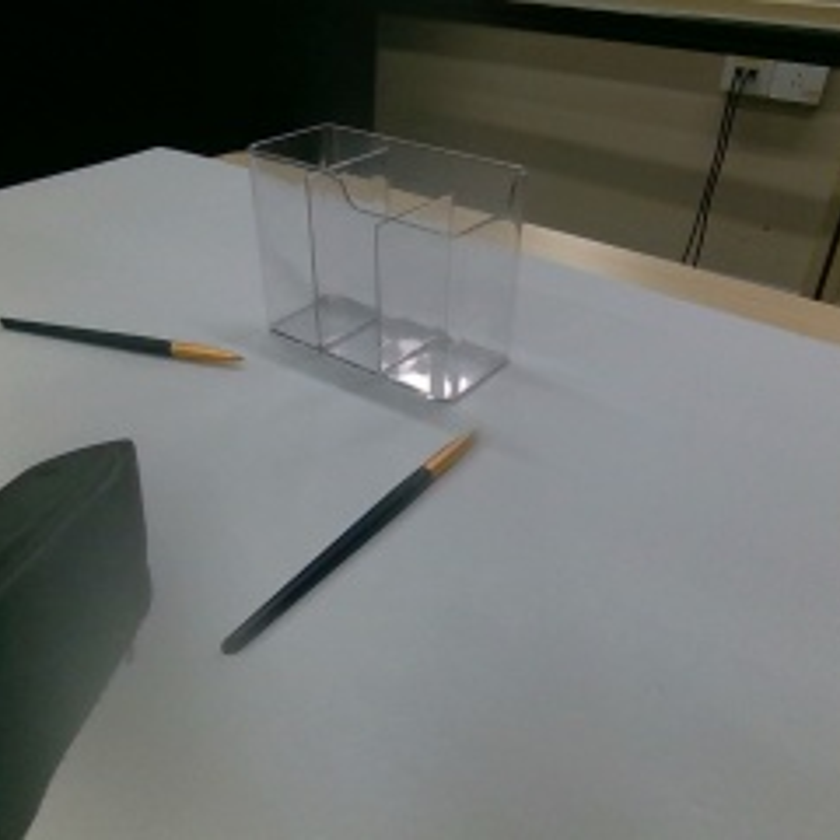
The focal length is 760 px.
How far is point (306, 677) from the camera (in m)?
0.23
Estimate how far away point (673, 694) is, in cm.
23.0
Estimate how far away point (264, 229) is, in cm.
38.2
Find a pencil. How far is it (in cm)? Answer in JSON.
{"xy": [397, 498], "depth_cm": 29.9}
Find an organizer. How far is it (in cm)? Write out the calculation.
Position in the image: (351, 288)
Edge pixels: (261, 250), (515, 274)
Span in the image = √((515 − 261)² + (274 − 250)²) = 255 px
Physical span ≈ 13.1 cm
Depth = focal length × physical span / span in the image = 760 × 13.1 / 255 = 39.0 cm
